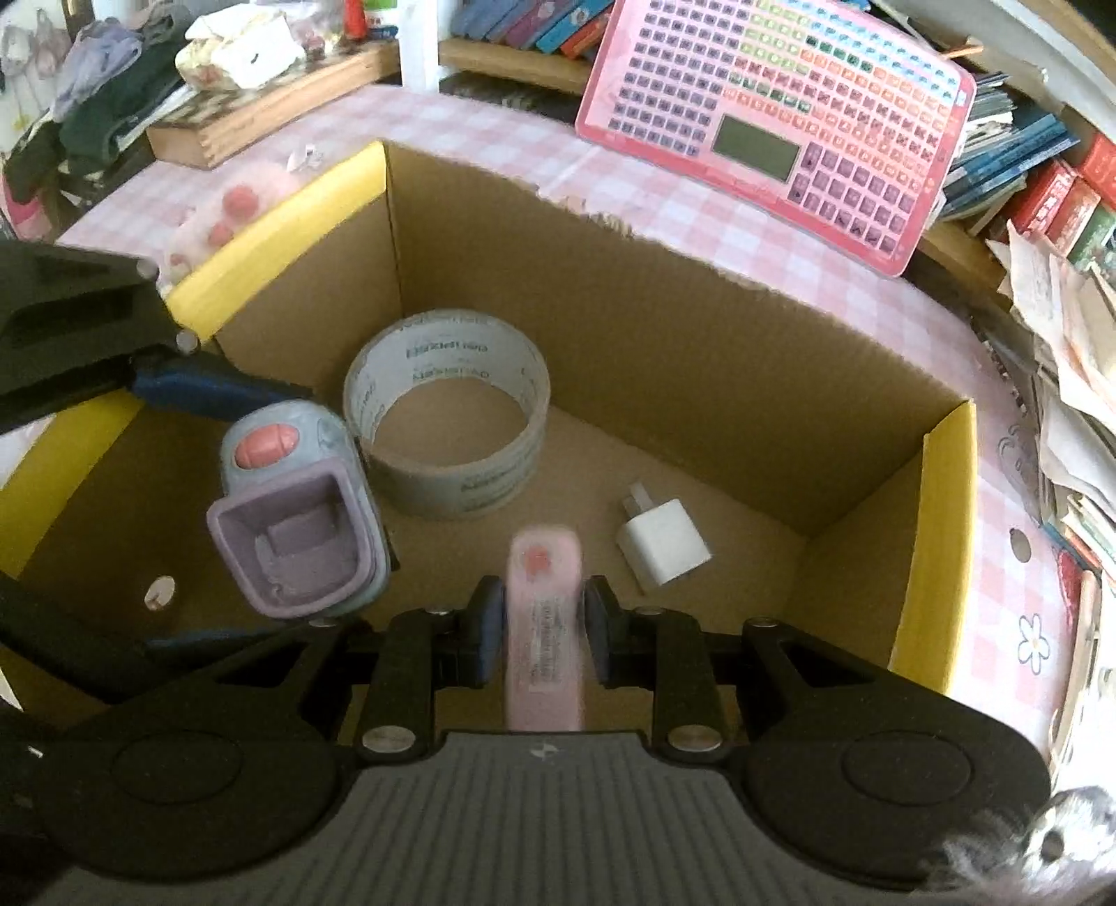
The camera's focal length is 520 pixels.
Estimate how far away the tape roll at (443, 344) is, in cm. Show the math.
Physical size: about 9.0 cm
Edges: (447, 310), (447, 518)
Size in pixels = 518 - 310 = 208 px
Depth = focal length * physical size / size in pixels = 520 * 9.0 / 208 = 22.5 cm
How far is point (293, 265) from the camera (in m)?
0.164
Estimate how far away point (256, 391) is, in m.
0.125
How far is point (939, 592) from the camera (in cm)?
10.3
